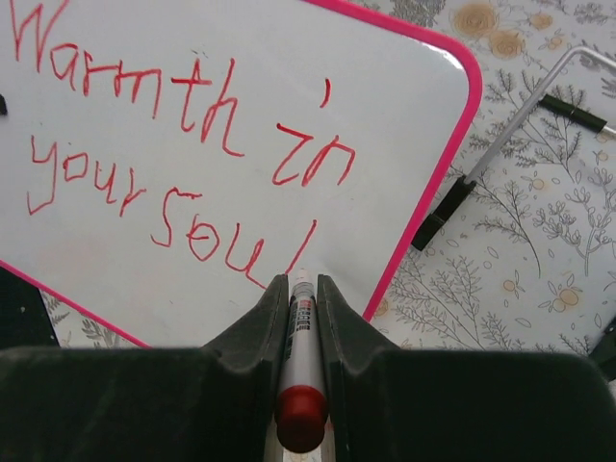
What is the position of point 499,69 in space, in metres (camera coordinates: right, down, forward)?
(0.176, -0.152, 0.345)

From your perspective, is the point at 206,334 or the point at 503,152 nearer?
the point at 206,334

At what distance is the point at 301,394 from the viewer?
75mm

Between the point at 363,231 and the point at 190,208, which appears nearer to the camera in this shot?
the point at 363,231

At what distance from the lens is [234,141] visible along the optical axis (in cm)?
22.3

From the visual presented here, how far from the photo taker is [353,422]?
0.054 meters

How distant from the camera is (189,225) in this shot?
0.832 ft

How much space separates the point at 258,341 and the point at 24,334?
42.2 centimetres

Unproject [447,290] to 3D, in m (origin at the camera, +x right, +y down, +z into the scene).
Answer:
(0.113, 0.045, 0.307)

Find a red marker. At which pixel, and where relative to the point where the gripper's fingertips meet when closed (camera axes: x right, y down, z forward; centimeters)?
(302, 358), offset (0.0, 1.0, -6.1)

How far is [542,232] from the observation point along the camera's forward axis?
302 millimetres

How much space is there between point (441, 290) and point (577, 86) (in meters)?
0.215

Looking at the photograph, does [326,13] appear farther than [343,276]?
No

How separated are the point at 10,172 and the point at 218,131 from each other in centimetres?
19.7

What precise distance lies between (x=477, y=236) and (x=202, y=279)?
0.222 meters

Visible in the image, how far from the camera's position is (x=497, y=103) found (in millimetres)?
337

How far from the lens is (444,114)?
0.590 feet

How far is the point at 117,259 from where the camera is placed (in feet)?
0.939
